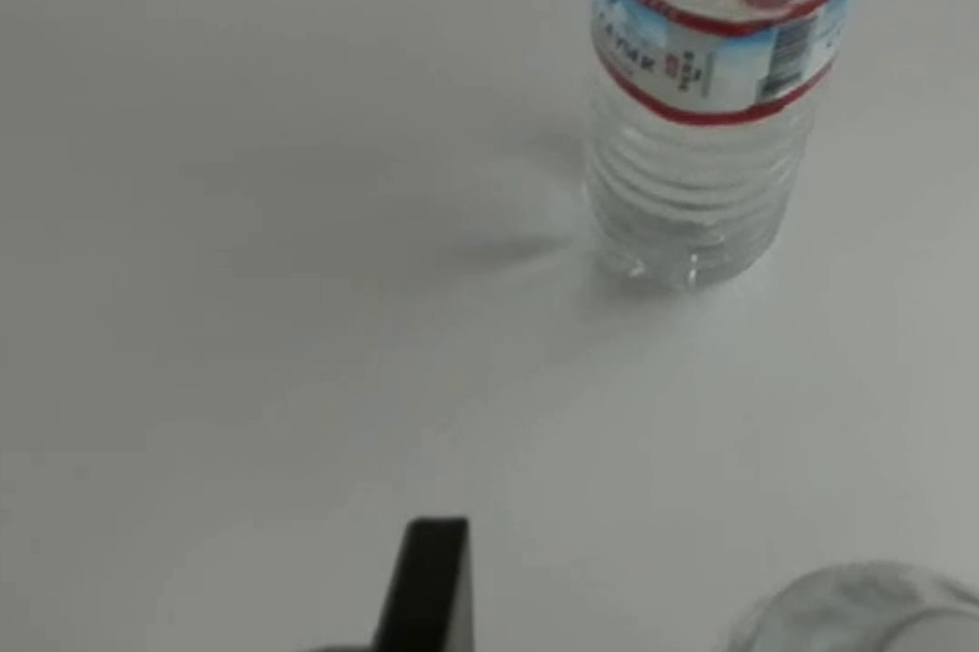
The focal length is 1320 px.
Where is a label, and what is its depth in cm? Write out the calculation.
Location: (712, 71)
Edges: (595, 39), (835, 53)
Span in pixels = √((835 − 595)² + (53 − 39)²) = 240 px
Real span ≈ 5.7 cm
Distance from the camera = focal length × real span ÷ span in pixels = 1320 × 5.7 ÷ 240 = 31.4 cm
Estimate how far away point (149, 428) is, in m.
0.398
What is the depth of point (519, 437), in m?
0.400
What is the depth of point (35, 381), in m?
0.402
